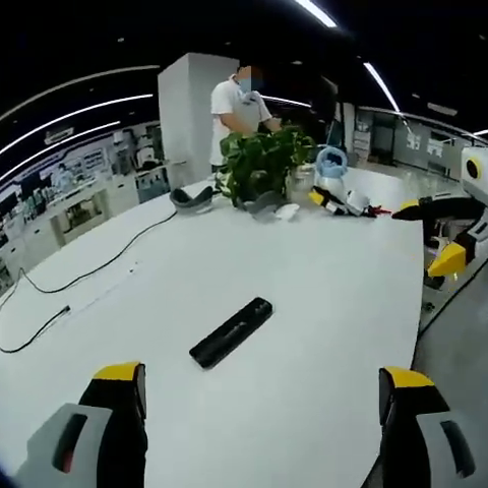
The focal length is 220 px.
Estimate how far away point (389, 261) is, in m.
0.443
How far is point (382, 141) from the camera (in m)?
4.701
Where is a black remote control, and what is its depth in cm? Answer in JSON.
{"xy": [231, 331], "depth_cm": 30.1}
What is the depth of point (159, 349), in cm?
28.5
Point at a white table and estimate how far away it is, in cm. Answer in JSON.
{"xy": [315, 295], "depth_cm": 37.4}
